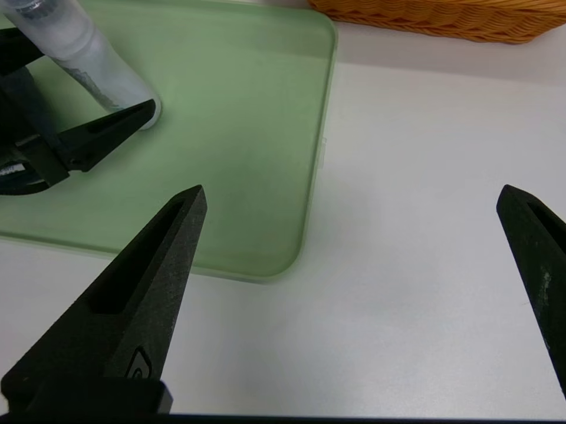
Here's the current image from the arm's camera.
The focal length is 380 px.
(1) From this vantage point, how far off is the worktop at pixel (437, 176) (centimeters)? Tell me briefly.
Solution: Estimated at 33.3 cm.
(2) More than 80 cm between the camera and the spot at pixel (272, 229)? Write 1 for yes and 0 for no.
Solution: 0
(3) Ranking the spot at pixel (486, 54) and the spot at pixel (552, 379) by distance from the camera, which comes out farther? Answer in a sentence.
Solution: It's the spot at pixel (486, 54).
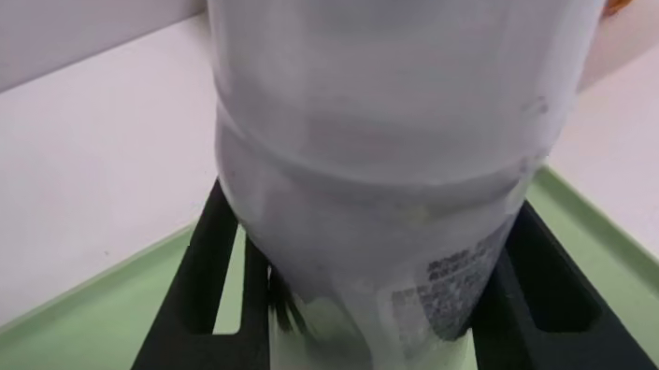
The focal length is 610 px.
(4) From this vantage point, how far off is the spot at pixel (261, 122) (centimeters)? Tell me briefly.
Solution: Estimated at 10.1 cm.
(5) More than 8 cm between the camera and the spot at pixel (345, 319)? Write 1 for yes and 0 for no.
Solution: 1
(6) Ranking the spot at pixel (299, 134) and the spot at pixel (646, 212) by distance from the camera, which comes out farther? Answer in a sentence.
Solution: It's the spot at pixel (646, 212).
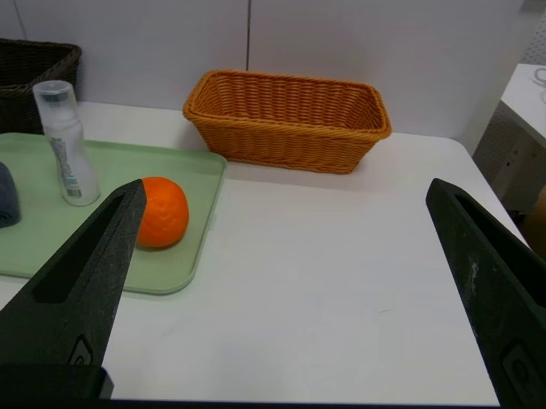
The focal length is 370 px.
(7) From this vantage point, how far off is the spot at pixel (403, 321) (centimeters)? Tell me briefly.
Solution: Estimated at 36.6 cm.
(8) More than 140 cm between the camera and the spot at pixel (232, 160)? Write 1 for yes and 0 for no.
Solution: 0
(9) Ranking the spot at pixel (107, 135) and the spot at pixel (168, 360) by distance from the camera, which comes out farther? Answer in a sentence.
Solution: It's the spot at pixel (107, 135).
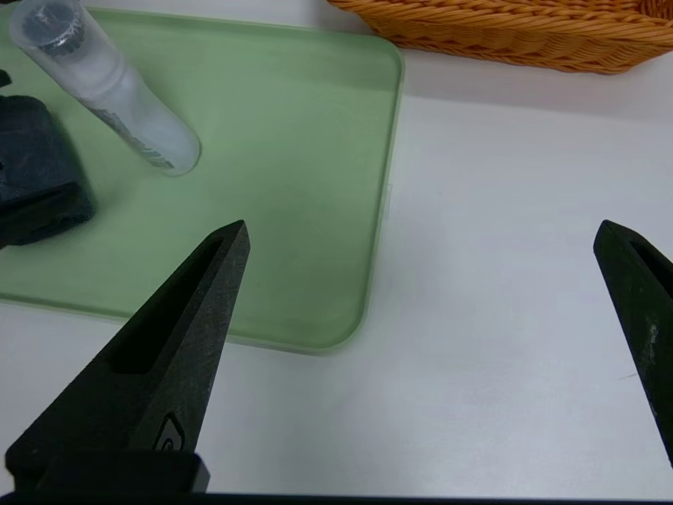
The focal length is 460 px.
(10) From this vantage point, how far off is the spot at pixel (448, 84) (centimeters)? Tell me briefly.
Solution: Estimated at 38.2 cm.
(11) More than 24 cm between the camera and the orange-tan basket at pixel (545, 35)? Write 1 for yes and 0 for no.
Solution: 1
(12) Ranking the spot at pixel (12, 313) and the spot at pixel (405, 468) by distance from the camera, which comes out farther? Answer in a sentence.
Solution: It's the spot at pixel (12, 313).
